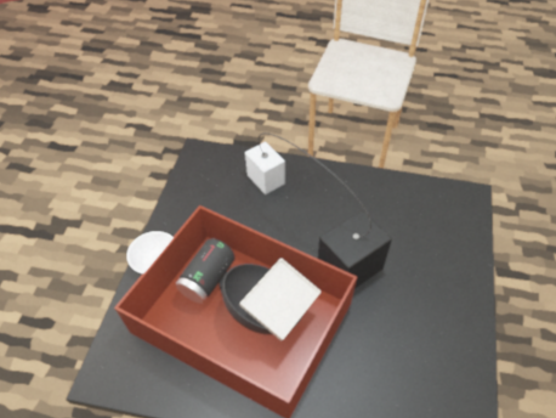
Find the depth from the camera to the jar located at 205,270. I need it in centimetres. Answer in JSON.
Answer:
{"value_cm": 110.2}
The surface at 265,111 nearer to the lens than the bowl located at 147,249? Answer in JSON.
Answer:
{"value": false}
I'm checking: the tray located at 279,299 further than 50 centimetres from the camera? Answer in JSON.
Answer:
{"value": true}
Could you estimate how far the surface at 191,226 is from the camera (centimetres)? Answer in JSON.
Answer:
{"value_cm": 116.8}
